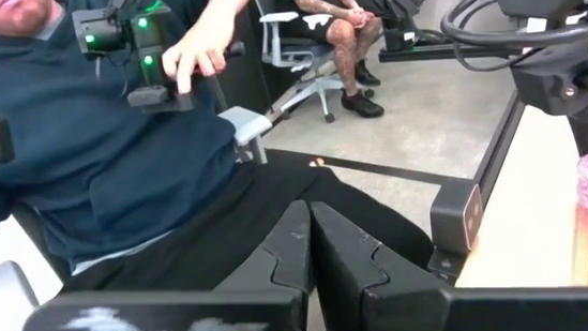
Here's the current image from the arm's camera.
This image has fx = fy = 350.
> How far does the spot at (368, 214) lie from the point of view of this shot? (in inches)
24.2 in
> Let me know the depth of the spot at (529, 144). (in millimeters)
390 mm
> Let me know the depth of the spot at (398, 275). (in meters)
0.063 m
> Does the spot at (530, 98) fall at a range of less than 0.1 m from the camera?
No
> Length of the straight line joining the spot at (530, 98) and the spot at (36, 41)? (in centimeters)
61.8 cm
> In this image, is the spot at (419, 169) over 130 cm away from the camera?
Yes
